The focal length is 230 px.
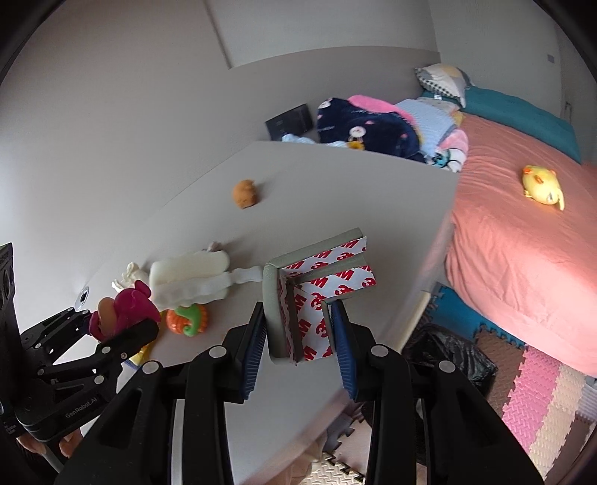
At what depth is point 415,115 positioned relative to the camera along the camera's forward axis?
70.9cm

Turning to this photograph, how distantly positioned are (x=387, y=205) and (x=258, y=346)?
23.3 cm

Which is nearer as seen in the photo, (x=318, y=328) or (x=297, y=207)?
(x=318, y=328)

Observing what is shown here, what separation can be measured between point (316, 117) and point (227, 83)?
33.2 centimetres

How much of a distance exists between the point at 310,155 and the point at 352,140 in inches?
8.01

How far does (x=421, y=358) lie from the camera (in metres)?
0.683

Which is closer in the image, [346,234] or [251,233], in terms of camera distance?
[346,234]

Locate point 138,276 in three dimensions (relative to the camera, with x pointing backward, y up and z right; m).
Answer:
(-0.274, -0.036, -0.235)

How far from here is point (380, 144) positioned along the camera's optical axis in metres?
0.489

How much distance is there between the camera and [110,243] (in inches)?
14.83

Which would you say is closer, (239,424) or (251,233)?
(239,424)

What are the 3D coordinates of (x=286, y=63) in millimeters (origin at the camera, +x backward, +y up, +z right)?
(-500, 550, -38)

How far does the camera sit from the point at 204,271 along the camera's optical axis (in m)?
0.209

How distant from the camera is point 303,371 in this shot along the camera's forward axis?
0.538 feet

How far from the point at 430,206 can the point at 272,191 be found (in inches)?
9.15

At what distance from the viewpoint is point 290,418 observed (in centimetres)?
14.0

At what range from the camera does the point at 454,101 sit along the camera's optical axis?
1.067 metres
